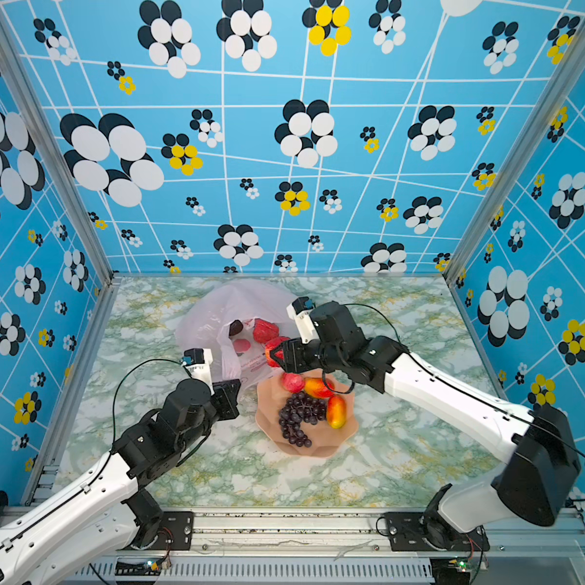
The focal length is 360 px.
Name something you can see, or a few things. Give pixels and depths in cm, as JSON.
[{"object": "dark purple grape bunch", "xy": [296, 411], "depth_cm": 86.4}, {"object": "aluminium base rail", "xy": [278, 548], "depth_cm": 73.6}]
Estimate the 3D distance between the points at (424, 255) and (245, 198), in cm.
63.4
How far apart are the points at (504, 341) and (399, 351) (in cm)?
64.4
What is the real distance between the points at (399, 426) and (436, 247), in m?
0.614
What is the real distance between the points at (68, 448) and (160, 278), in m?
0.581
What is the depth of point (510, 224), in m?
0.978
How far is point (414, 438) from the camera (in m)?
0.881
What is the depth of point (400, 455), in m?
0.855
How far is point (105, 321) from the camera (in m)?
1.131
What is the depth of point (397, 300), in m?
1.161
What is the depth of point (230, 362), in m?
0.768
